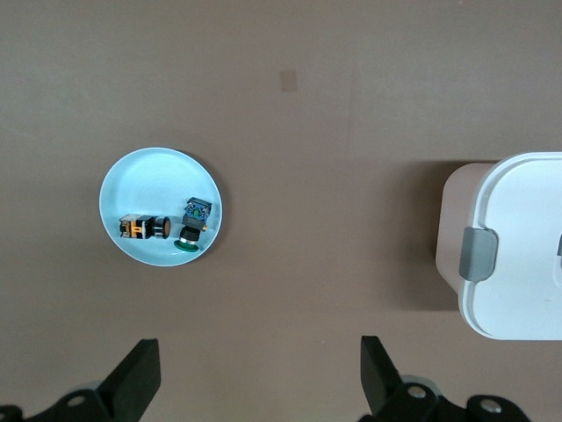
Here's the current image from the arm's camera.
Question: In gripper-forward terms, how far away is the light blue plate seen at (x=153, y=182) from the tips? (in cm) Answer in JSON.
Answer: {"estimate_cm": 36.5}

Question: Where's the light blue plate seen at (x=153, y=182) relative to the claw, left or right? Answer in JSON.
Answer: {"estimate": "left"}

